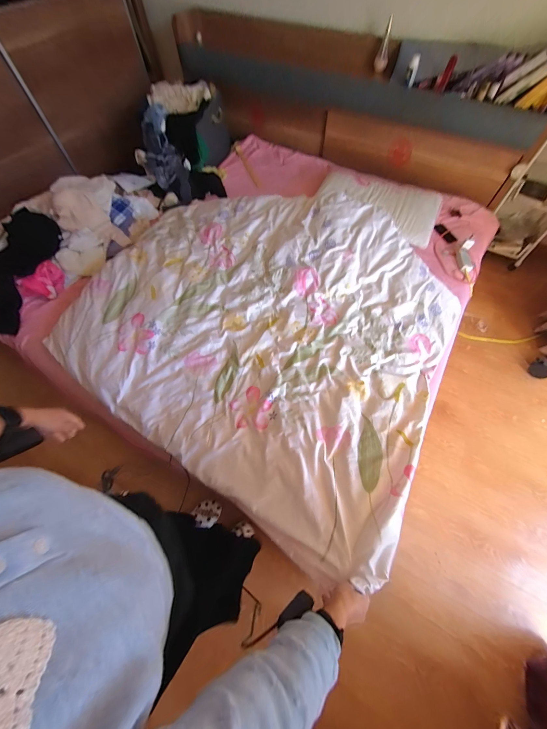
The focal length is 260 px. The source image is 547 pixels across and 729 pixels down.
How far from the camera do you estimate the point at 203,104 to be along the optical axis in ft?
5.716

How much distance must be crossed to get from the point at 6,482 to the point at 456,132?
2395 millimetres

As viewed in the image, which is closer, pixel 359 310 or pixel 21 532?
pixel 21 532

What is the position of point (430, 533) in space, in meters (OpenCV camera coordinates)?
(0.708, 0.768, 1.122)

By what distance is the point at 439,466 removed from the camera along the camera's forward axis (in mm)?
1237

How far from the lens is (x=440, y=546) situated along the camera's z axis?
3.586ft

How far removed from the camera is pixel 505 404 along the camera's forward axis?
1401mm

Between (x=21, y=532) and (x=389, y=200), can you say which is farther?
(x=389, y=200)

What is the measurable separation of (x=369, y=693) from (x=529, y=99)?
9.016ft

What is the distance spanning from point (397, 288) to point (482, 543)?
119.3 cm

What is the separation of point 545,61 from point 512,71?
0.393ft

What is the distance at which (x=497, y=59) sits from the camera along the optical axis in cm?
132.3

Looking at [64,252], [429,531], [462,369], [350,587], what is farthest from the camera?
[462,369]

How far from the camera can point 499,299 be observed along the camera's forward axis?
169.9 centimetres

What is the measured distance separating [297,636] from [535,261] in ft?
8.624

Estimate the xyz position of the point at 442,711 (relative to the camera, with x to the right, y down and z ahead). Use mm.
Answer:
(564, 1162, 807)

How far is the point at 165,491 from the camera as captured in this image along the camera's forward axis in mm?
1014

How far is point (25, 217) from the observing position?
128.2 centimetres

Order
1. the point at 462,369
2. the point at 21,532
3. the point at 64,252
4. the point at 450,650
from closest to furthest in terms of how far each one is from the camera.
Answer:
the point at 21,532, the point at 450,650, the point at 64,252, the point at 462,369

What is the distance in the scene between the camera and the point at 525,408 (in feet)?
4.552

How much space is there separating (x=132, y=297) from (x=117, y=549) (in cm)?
113.0

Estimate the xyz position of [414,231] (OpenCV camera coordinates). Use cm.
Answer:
(80.1, -74.8, 147.7)

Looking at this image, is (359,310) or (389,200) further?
(389,200)
